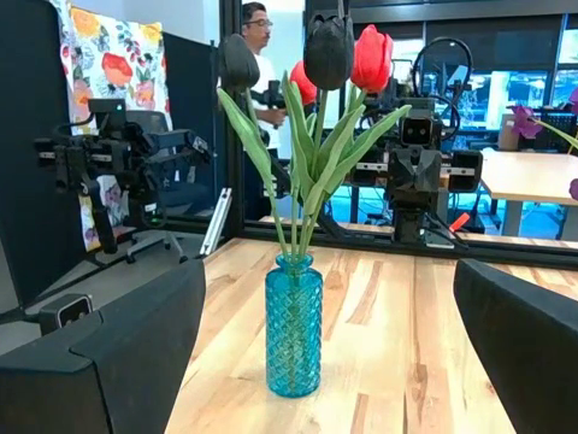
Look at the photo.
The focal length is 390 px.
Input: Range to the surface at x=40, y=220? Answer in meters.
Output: Approximately 2.331 meters.
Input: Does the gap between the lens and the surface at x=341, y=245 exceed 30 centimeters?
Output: yes
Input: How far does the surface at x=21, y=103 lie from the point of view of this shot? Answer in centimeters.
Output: Around 215.8 centimeters.
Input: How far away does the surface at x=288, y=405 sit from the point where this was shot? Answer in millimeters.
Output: About 364 millimeters from the camera.
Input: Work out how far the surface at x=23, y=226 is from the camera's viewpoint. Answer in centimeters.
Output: Estimated at 221.1 centimeters.
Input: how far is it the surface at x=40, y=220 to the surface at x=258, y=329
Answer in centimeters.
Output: Roughly 232.9 centimeters.
